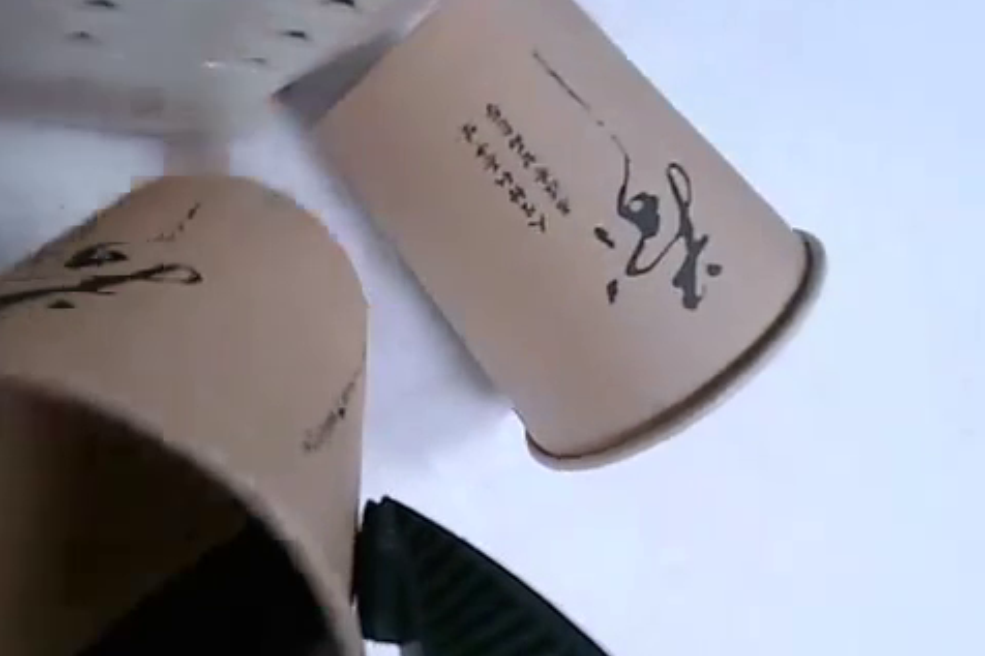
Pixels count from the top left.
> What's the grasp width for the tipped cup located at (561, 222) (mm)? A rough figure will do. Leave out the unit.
58
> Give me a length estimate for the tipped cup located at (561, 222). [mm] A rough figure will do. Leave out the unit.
85
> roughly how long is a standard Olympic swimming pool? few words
50 metres
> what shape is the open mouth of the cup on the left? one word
Round
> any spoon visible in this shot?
No, there's no spoon in view.
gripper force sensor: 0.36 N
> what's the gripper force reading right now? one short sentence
The gripper force sensor reads 0.36 N.
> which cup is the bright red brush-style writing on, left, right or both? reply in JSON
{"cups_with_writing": "both", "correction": "the writing is black, not bright red"}
